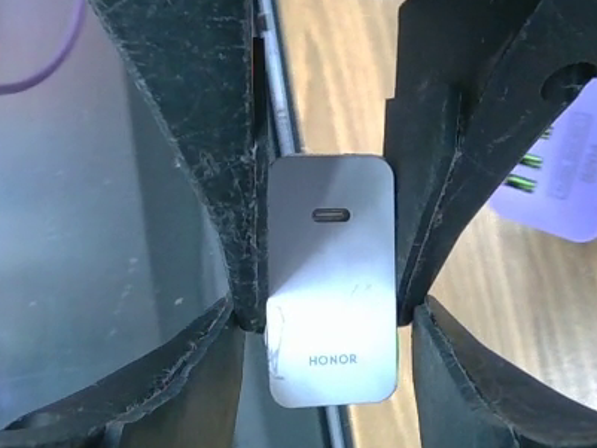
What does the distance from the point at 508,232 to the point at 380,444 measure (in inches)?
5.06

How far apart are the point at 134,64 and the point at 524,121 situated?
0.06m

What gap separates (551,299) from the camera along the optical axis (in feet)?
0.81

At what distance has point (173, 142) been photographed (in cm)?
9.4

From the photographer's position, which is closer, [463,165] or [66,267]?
[463,165]

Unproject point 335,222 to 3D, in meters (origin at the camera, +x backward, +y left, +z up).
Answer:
(-0.131, -0.008, 0.000)

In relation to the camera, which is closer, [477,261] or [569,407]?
[569,407]

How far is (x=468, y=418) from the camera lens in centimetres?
7.6

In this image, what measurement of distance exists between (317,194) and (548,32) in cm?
6.5

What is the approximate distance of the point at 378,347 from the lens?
130mm

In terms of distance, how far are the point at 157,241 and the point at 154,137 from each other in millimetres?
73

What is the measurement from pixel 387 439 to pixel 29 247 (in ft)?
1.24

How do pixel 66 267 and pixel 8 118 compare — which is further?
pixel 8 118

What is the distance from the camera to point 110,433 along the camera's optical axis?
73 mm

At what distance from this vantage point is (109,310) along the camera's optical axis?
45.2cm

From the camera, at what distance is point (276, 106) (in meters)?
0.36

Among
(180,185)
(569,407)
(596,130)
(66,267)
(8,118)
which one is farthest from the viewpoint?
(8,118)

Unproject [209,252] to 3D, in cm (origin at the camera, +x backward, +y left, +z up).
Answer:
(-38.4, 5.7, -1.8)

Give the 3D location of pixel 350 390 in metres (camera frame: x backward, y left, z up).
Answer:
(-0.131, -0.012, -0.037)

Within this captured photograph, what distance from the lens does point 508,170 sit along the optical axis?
4.03 inches

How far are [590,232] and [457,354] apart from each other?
0.452ft

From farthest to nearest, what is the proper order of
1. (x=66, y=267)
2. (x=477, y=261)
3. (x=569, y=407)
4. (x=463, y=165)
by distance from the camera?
(x=66, y=267)
(x=477, y=261)
(x=463, y=165)
(x=569, y=407)

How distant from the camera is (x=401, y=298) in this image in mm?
131
